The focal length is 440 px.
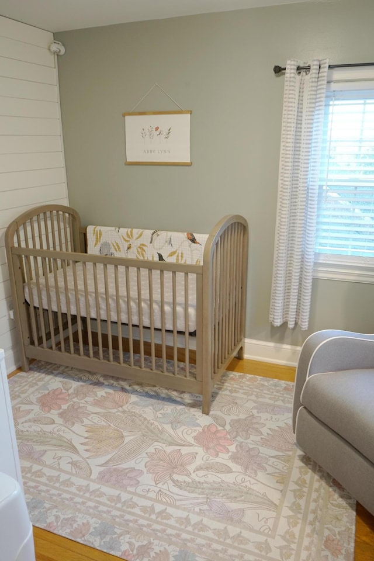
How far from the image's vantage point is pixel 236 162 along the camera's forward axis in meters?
2.89

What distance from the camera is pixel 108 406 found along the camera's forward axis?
2.60 meters

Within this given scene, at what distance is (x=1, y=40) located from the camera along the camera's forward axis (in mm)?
2717

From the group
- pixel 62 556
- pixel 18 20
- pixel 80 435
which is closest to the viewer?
pixel 62 556

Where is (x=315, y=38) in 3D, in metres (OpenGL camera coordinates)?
(0.74, 1.39, -2.52)

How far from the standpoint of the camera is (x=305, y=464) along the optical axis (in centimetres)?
212

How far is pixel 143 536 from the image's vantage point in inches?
68.1

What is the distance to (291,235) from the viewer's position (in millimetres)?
2768

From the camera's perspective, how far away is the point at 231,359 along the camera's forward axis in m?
2.85

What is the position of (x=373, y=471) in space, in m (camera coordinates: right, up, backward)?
(0.70, -0.72, -1.66)

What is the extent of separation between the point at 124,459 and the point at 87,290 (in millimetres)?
1001

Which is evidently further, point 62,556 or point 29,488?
point 29,488

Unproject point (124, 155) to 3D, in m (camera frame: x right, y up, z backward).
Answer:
(-0.45, 0.91, -3.19)

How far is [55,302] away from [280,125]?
1821 millimetres

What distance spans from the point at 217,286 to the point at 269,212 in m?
0.76

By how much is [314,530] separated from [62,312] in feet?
6.18

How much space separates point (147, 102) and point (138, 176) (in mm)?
506

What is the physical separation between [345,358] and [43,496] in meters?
1.50

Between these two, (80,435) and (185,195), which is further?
(185,195)

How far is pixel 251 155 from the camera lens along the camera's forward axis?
285cm

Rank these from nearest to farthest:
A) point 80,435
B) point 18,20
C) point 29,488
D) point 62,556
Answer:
point 62,556
point 29,488
point 80,435
point 18,20

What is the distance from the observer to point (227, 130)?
286 cm
